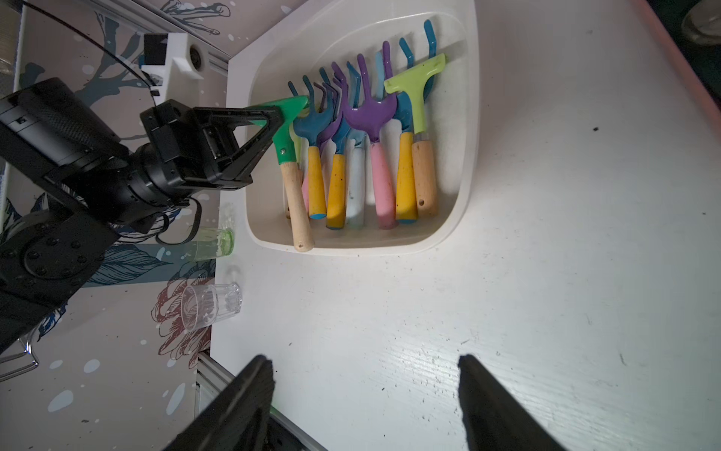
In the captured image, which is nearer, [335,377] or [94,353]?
[335,377]

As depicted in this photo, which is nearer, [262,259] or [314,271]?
[314,271]

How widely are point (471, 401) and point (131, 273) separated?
2.384 feet

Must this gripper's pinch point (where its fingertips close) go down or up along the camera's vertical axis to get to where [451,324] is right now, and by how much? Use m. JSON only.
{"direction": "down", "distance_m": 0.054}

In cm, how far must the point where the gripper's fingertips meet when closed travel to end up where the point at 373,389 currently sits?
28.7

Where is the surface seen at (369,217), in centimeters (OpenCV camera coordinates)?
(1.2, -0.6, 35.0)

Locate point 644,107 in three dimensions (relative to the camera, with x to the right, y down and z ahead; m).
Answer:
(0.224, -0.085, 0.200)

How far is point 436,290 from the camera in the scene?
11.47 inches

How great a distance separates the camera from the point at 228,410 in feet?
0.223

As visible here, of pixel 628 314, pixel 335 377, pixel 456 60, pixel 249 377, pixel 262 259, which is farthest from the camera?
pixel 262 259

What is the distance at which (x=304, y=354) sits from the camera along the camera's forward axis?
41.8 cm

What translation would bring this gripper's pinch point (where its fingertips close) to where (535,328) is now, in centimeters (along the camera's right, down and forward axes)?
(16.1, 4.1, 13.9)

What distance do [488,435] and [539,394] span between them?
0.216 meters

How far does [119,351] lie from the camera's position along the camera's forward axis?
54.8cm

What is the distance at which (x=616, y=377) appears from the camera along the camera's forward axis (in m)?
0.201

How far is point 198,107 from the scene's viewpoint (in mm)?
226

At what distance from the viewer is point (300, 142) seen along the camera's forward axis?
1.406ft

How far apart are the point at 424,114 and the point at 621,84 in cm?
17.1

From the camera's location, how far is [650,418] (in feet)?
0.620

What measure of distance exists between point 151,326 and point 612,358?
0.799 m

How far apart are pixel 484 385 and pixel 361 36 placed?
40.0cm

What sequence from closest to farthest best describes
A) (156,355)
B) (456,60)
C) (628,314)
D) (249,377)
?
1. (249,377)
2. (628,314)
3. (456,60)
4. (156,355)

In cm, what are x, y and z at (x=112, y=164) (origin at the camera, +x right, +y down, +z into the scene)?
(-22.3, -4.9, 22.6)

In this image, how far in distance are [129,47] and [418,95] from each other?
0.659 meters

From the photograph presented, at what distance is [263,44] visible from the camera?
0.547 metres

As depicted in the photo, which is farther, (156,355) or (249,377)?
(156,355)

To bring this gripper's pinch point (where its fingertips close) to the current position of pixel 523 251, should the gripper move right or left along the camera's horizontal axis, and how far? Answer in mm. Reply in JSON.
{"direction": "right", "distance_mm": 155}
